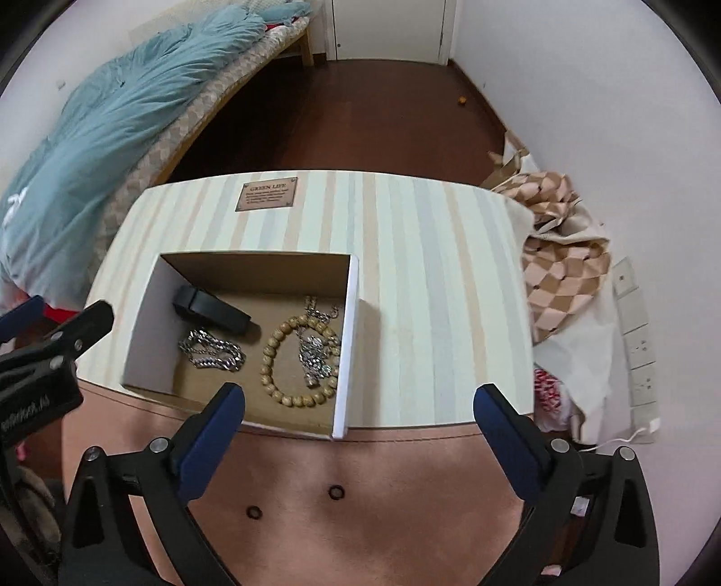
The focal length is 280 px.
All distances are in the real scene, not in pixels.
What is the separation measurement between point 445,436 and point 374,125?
4.192 feet

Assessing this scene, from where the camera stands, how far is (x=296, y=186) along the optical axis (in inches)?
12.23

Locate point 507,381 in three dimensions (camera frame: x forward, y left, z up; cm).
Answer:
(21.9, -13.4, -6.7)

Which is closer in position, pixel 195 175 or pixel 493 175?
pixel 493 175

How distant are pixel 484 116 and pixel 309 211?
1463 millimetres

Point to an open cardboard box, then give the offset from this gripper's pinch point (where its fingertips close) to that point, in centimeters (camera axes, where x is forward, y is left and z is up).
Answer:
[149, 310], offset (5.9, 17.9, 3.3)

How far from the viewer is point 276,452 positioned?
202mm

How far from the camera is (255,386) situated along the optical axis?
222 millimetres

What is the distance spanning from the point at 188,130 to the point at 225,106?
1.208 meters

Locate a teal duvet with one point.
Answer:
[91,136]

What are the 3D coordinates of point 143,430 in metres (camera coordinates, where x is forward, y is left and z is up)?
(0.202, 0.222, -0.128)

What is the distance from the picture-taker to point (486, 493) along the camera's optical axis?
0.596ft

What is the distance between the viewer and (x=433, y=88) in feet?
4.176

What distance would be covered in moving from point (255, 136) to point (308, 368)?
4.228 feet

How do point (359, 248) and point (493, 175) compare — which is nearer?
point (359, 248)

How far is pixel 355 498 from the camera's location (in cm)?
18.6

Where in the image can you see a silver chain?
[211, 352]

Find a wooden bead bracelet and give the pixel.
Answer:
(288, 397)

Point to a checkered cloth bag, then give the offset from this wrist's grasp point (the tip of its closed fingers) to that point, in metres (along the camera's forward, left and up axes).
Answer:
[564, 271], offset (0.388, -0.480, 0.118)

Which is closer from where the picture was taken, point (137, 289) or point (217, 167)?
point (137, 289)

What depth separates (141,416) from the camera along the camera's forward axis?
208mm

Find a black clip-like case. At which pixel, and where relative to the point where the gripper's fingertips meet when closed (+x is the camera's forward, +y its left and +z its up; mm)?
(211, 309), offset (74, 121, 34)

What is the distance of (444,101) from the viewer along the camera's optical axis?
1.194 meters
